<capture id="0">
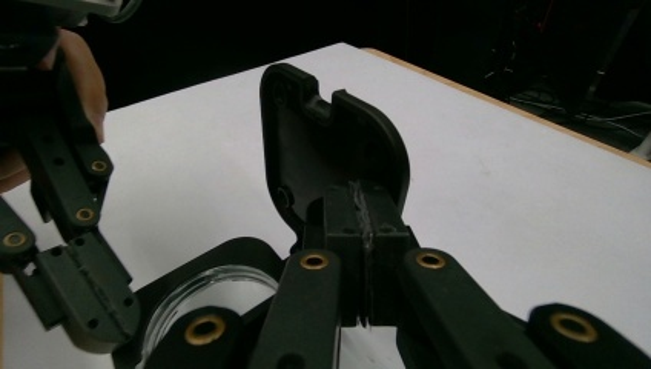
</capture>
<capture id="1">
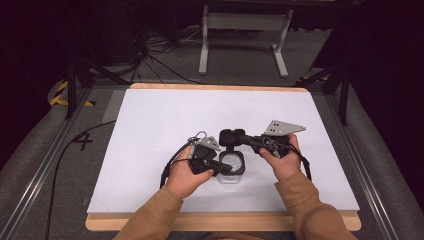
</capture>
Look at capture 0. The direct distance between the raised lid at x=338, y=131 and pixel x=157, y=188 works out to 25.6 centimeters.
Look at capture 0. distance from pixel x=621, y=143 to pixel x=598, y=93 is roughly 40.0 centimeters
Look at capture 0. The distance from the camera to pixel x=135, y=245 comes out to 26.3 centimeters.
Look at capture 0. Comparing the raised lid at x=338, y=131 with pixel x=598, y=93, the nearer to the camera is the raised lid at x=338, y=131.
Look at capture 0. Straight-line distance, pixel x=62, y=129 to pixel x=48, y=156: 1.5 centimeters.
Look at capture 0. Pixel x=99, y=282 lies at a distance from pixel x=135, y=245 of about 15.6 centimeters.
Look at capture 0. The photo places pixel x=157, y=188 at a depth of 31.3 centimeters.
